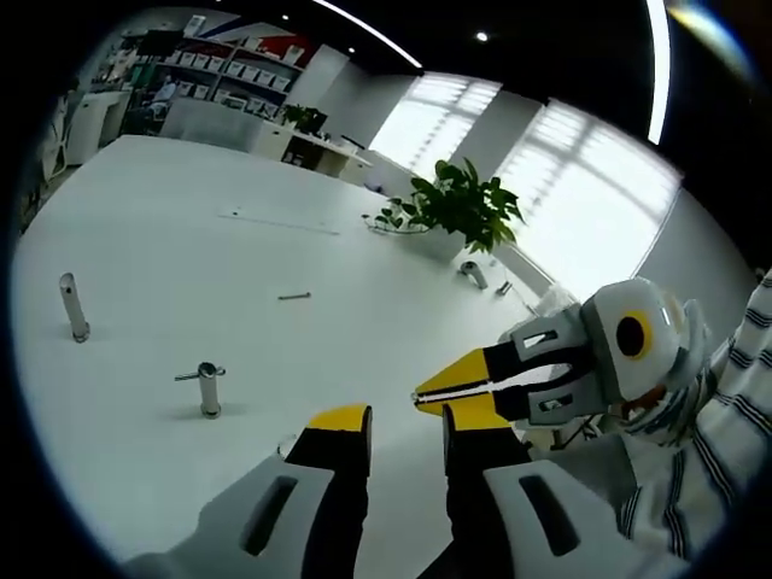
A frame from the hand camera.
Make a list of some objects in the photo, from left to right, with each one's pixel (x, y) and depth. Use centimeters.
silver metal cylinder: [210, 407]; 14.2 cm
white storage box: [255, 105]; 301.5 cm
white cabinet: [272, 141]; 209.2 cm
green potted plant: [460, 210]; 78.1 cm

